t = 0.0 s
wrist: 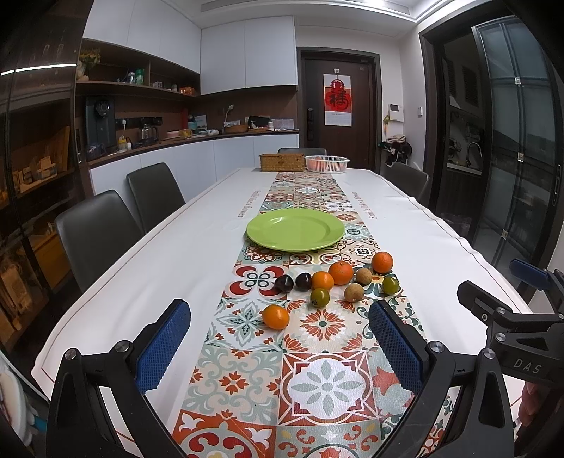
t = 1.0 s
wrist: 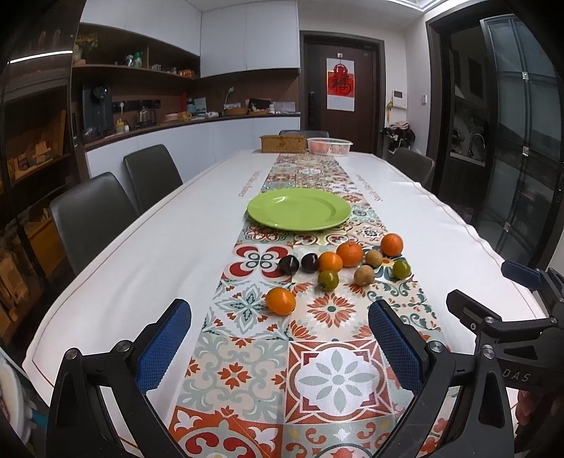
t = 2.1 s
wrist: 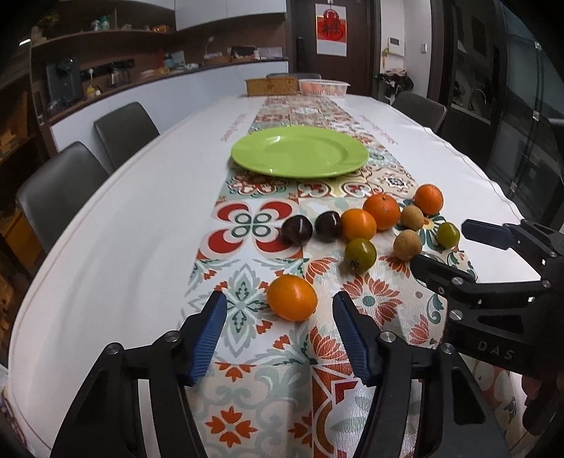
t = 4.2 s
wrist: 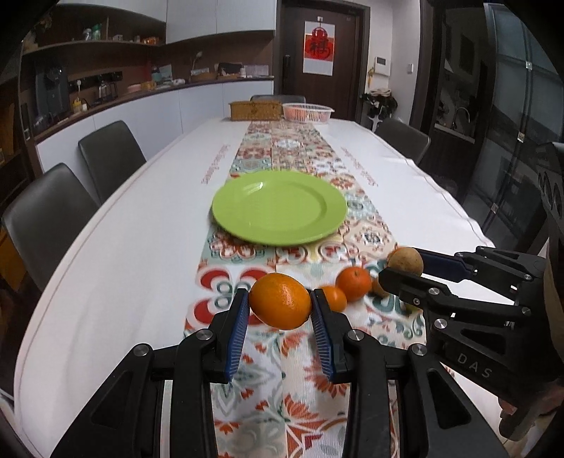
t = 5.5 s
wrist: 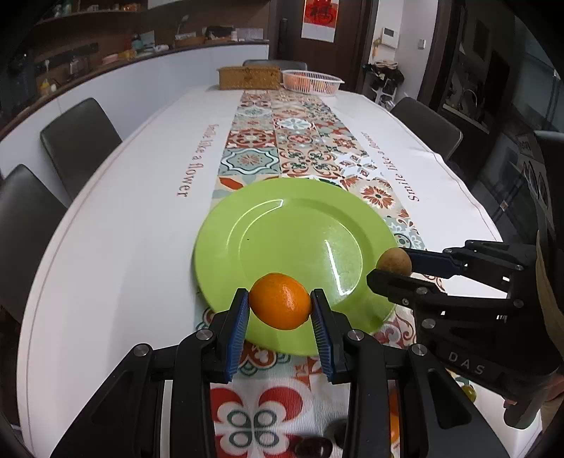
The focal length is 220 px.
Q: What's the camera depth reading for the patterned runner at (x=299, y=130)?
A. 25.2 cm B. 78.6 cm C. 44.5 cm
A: C
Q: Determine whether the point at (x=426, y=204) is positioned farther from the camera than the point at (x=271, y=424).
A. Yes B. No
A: A
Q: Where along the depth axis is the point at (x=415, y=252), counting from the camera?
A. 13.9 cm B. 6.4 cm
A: A
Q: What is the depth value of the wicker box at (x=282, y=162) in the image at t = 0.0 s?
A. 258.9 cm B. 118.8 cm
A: B
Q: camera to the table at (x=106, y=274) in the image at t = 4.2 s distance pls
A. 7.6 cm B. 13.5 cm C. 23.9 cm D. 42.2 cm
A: C
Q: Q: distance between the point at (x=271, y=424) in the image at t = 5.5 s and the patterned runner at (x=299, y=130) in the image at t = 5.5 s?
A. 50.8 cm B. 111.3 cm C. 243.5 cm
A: A
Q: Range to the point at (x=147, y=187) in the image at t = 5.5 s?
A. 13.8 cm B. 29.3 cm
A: B
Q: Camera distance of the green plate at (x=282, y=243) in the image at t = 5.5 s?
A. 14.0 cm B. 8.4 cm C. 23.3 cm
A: C
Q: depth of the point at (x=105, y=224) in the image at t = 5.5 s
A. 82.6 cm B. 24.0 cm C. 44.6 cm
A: B
